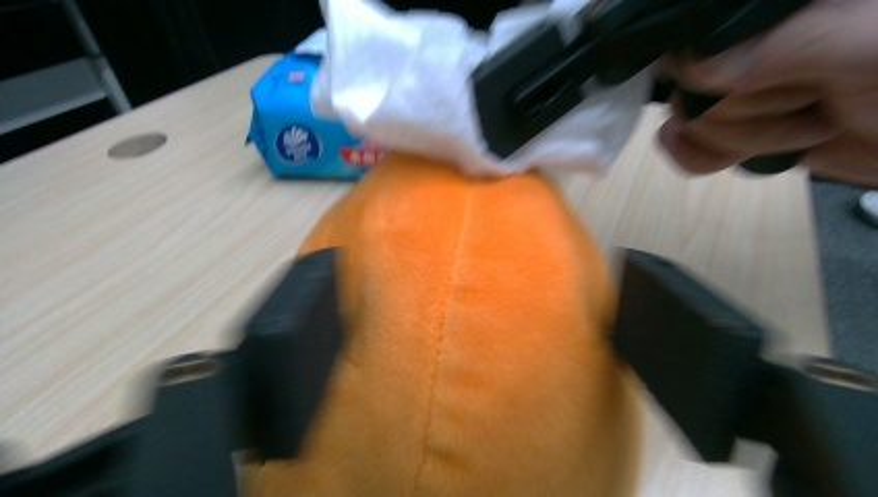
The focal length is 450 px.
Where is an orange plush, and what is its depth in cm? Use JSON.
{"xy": [479, 406], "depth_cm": 9.2}
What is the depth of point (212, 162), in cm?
37.3
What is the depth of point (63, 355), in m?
0.224
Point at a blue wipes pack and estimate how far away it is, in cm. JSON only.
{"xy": [309, 150], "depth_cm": 31.7}
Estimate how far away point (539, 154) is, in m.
0.125
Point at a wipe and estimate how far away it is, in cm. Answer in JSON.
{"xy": [392, 88], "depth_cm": 11.0}
